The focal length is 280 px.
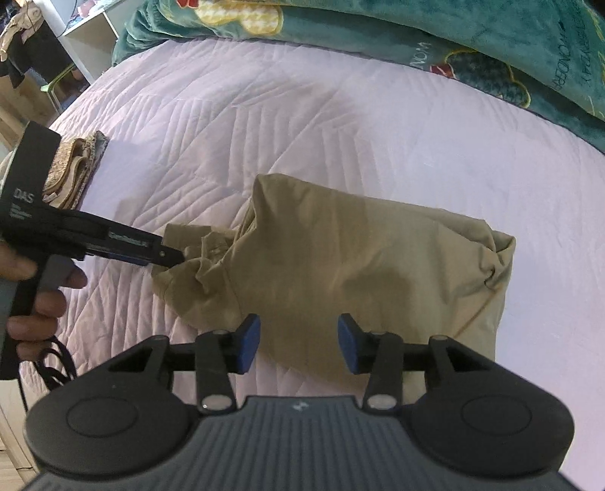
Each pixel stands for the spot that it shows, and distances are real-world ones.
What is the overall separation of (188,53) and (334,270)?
1.839 feet

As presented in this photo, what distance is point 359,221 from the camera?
0.21 metres

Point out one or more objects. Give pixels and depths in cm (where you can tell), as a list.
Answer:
- knitted beige sweater (74,170): 31.1 cm
- teal patterned blanket (416,34): 29.2 cm
- olive-tan garment (362,260)
- pale quilted bed (302,125): 32.5 cm

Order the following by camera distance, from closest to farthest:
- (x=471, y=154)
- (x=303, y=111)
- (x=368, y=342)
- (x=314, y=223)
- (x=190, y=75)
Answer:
(x=368, y=342) → (x=314, y=223) → (x=471, y=154) → (x=303, y=111) → (x=190, y=75)

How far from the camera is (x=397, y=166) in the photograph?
11.35 inches

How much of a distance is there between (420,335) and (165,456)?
20.0 centimetres

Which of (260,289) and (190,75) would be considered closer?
(260,289)

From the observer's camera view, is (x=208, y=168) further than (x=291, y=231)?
Yes

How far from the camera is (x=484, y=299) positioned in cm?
20.2

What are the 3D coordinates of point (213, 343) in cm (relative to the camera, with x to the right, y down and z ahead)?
(-2.8, 2.9, 8.6)

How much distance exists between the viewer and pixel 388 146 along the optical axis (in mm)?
300

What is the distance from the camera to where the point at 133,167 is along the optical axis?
0.34 m

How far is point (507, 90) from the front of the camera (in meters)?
0.30

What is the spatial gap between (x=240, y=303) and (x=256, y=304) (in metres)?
0.01

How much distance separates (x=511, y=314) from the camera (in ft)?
0.71

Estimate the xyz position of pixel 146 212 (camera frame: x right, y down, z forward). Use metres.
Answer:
(-0.188, -0.052, 0.308)

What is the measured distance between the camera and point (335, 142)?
1.012ft

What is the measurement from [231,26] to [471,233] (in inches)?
20.43
